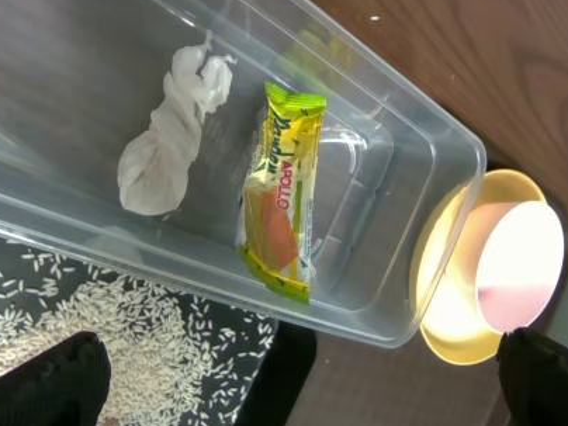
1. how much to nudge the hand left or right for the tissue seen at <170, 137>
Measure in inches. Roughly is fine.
3 inches left
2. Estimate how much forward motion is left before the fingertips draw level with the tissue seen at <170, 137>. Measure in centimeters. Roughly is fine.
17 centimeters
